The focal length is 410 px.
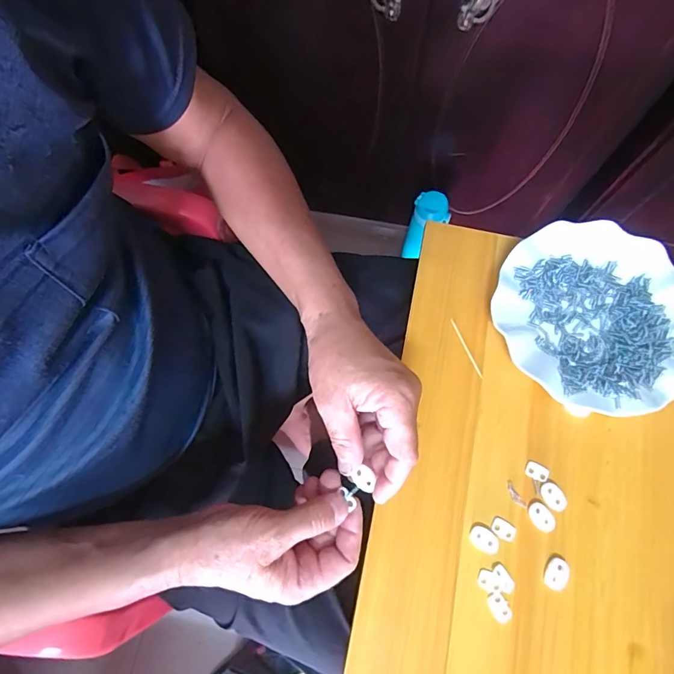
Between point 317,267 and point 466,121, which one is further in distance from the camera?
point 466,121

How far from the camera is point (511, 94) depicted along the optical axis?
610mm

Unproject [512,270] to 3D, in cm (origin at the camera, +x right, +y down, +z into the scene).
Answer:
(16.8, -6.4, 39.5)

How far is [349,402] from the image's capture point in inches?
11.81

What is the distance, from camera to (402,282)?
475 mm

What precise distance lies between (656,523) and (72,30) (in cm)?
52.7

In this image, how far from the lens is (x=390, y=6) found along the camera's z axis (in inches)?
20.25

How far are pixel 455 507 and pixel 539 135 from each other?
1.990 ft

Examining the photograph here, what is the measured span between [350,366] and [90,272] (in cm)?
18.0

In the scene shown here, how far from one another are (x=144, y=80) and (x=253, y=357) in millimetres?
259

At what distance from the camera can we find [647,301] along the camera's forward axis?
393 mm

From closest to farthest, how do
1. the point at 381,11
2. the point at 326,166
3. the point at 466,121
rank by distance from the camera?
the point at 381,11 < the point at 466,121 < the point at 326,166

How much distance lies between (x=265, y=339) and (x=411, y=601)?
0.901ft

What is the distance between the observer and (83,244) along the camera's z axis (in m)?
0.247

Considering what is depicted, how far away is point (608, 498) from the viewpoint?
1.153 ft

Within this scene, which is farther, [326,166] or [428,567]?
[326,166]

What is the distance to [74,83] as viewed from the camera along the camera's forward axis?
0.228m

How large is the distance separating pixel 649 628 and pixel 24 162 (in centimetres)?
51.6

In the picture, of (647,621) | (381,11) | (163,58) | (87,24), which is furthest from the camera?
(381,11)

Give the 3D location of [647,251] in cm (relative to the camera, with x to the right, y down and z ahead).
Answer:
(29.8, -8.2, 39.6)

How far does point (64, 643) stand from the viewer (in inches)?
13.12

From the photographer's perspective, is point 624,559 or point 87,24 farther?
point 624,559

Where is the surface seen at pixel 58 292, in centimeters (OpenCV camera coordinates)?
(-16.3, -2.6, 24.2)
